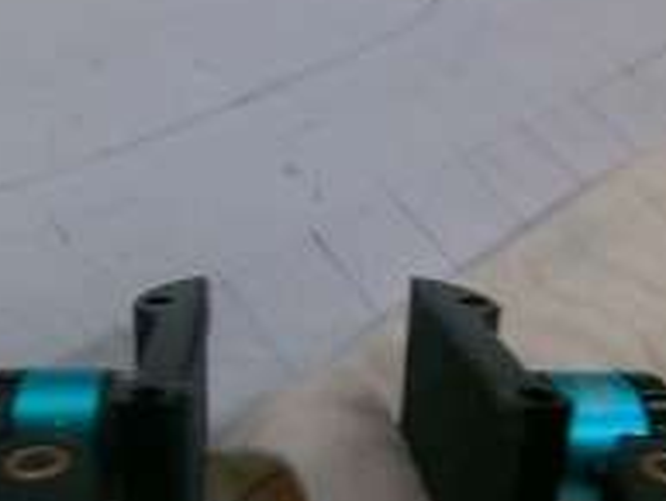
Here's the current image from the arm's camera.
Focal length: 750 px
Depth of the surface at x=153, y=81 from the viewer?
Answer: 14.5 centimeters
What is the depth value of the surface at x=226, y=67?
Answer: 15.3 centimeters
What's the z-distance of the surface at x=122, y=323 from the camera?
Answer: 11.4 centimeters
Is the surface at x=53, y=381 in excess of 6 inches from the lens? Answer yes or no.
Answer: no
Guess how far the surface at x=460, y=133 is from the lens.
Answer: 16.2 centimeters
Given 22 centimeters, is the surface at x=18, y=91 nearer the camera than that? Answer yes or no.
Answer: yes
